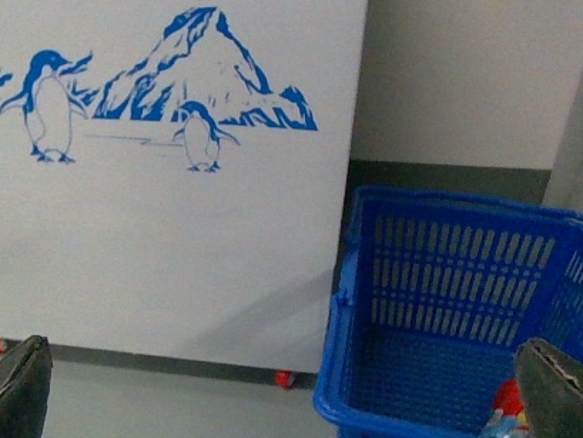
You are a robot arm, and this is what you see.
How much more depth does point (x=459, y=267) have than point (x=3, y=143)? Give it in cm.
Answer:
approximately 23.8 cm
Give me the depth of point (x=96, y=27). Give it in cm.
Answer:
approximately 55.2 cm
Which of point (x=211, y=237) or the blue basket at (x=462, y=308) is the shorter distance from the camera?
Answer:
point (x=211, y=237)
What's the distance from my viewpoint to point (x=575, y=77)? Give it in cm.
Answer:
approximately 97.2 cm
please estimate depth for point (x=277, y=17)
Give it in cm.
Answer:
approximately 54.7 cm
